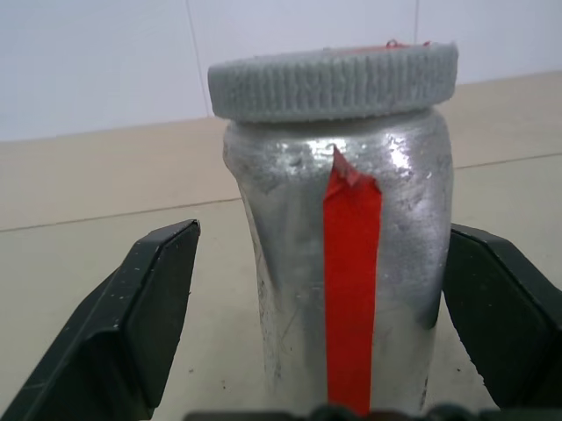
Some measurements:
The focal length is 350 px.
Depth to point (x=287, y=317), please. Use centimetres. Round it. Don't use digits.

Seven centimetres.

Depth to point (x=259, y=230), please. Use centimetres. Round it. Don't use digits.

Seven centimetres.

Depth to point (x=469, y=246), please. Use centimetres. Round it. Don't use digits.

Eight centimetres.

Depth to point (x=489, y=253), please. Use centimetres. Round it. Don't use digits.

Seven centimetres.

